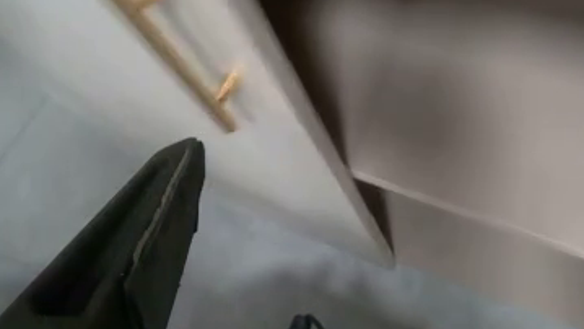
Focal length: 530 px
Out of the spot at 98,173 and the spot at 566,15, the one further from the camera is the spot at 98,173.
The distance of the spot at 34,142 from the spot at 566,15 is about 64 centimetres.
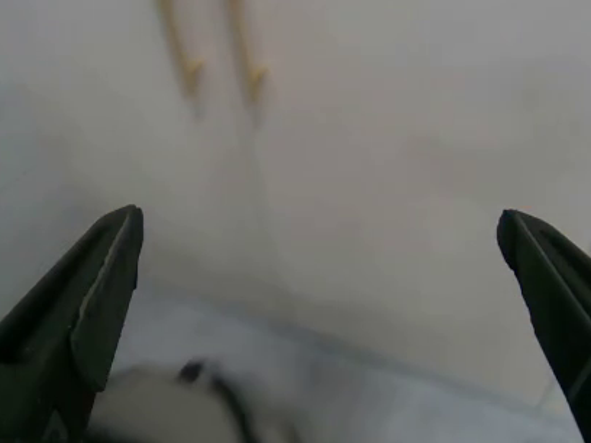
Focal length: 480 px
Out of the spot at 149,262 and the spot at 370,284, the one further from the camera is the spot at 149,262.
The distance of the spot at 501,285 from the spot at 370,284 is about 16 centimetres.
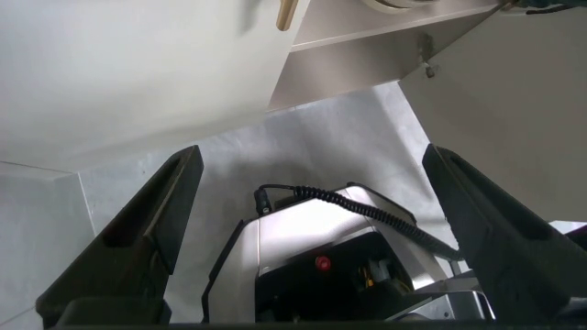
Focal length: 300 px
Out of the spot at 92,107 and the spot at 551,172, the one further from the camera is the spot at 551,172.
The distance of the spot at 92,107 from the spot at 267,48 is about 20 centimetres.
